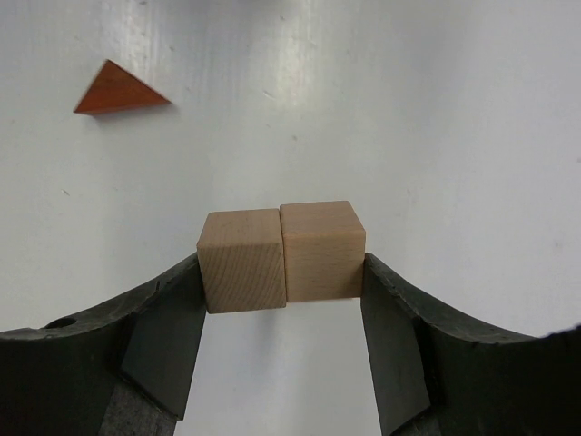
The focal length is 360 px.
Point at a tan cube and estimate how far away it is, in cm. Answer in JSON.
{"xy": [323, 233], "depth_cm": 12.5}
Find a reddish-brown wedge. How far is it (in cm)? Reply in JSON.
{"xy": [115, 91], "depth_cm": 22.9}
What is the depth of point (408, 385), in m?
0.082
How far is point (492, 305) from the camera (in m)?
0.348
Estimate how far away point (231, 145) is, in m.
0.275
